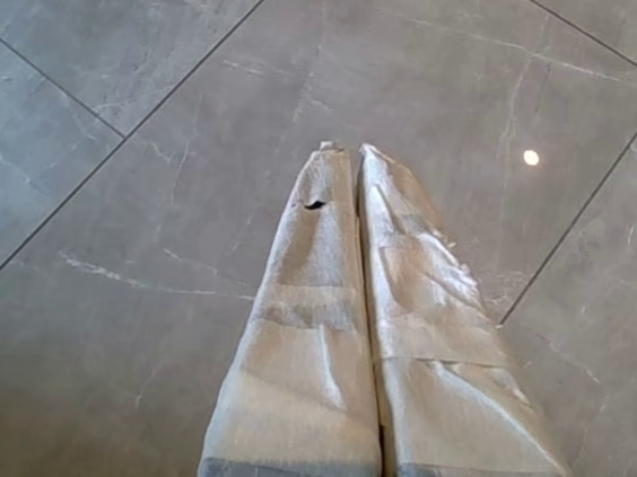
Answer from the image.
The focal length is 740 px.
<question>Is pixel column 26, row 460 farther from the camera than pixel column 576, row 87, or is it the other way around?</question>
<answer>pixel column 576, row 87</answer>
<question>Which is farther from the spot the photo was taken from, pixel column 246, row 64 or pixel column 55, row 347?</question>
<answer>pixel column 246, row 64</answer>
<question>I need to know: is pixel column 176, row 337 nearer the camera than pixel column 518, row 46 is?</question>
<answer>yep</answer>
<question>What is the Euclidean distance between pixel column 25, row 146 and pixel column 246, row 64 in cm?</question>
<answer>25.0 centimetres</answer>
<question>Where along the depth axis is pixel column 25, row 146, counting from the camera in cm?</question>
<answer>74.8 centimetres</answer>
